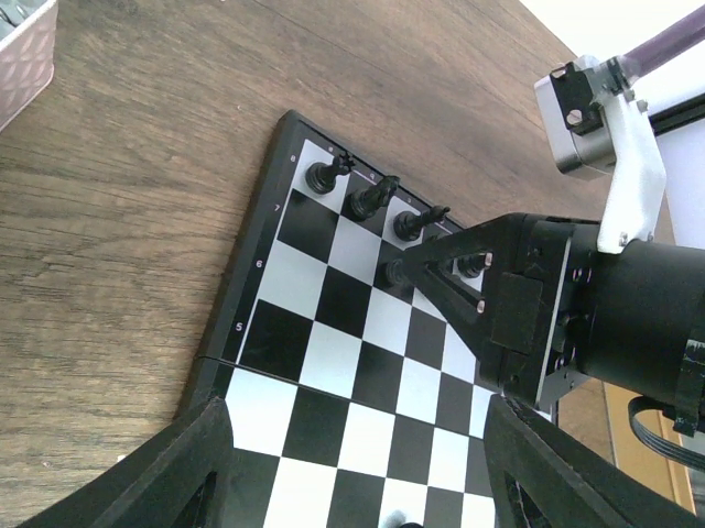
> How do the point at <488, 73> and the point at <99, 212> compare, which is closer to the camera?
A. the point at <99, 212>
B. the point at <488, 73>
A
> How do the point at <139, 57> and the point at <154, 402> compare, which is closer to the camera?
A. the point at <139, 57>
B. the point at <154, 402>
B
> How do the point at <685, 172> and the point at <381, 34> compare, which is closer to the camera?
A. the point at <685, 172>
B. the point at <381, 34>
B
